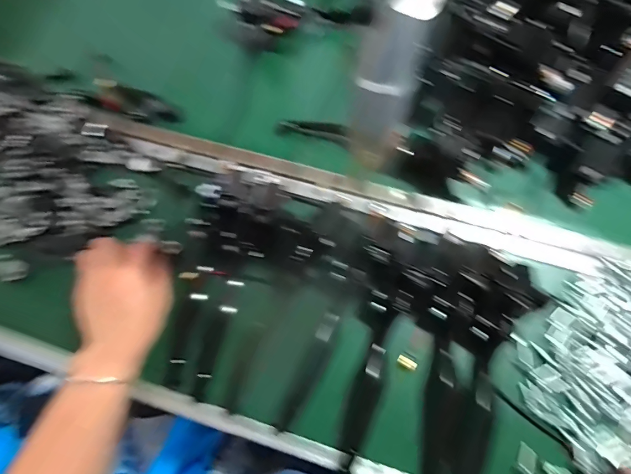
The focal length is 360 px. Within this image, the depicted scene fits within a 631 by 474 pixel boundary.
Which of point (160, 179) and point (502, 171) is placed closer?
point (502, 171)

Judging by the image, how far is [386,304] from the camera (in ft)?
1.213

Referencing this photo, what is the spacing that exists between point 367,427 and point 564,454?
191 mm

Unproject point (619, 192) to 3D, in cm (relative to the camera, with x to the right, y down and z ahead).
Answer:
(36.5, -5.3, 41.4)

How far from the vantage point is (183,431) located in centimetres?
49.9

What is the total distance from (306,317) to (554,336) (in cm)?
26.5

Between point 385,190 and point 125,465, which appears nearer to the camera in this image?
point 385,190

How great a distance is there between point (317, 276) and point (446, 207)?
172 mm

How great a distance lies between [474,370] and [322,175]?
0.886 feet

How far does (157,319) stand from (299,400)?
172mm

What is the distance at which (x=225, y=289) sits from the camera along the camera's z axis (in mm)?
412

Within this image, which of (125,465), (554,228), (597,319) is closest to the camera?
(597,319)

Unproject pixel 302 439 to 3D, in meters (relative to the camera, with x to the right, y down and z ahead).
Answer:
(-0.012, 0.199, 0.355)

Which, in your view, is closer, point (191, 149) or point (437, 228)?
point (437, 228)

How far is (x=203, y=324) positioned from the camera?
0.401m

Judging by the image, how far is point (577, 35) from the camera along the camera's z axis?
1.289 feet

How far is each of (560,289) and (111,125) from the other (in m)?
0.623

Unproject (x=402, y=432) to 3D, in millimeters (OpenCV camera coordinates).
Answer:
(87, 195, 355)

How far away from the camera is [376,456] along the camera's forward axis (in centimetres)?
34.8

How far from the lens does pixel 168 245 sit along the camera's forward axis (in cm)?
42.8

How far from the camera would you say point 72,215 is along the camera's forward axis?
457mm

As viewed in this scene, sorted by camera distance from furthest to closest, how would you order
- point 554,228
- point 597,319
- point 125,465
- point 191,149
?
point 125,465
point 191,149
point 554,228
point 597,319

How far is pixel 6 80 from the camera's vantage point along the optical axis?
1.744ft
